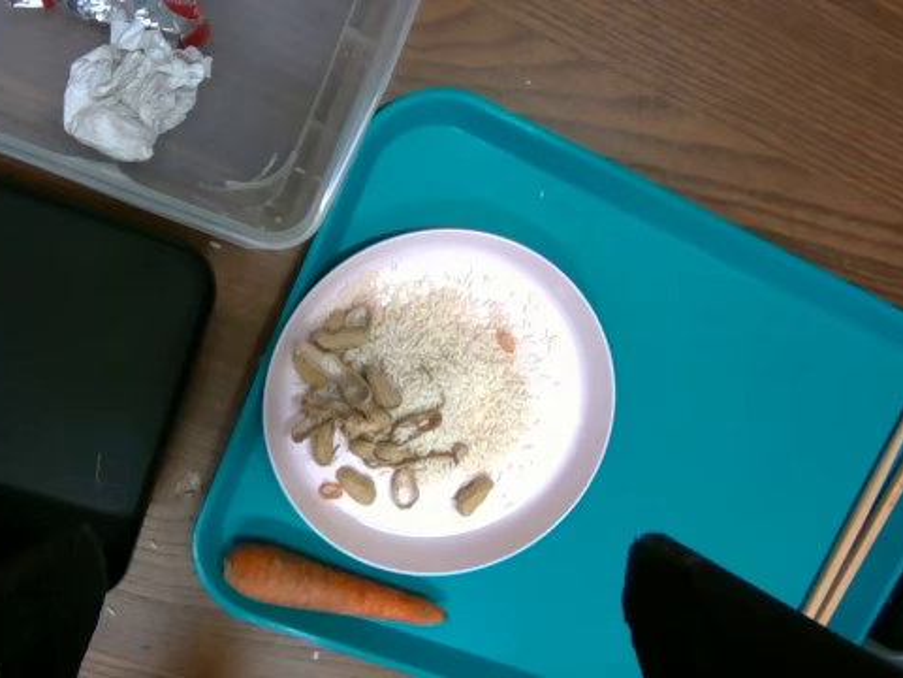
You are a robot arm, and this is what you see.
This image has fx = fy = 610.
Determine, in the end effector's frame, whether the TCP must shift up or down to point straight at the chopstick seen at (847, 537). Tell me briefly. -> Shift down.
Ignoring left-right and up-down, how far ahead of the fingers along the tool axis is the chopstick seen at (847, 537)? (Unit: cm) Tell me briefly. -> It's 21.5 cm.
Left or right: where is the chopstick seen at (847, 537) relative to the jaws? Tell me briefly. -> Going by the photo, right.
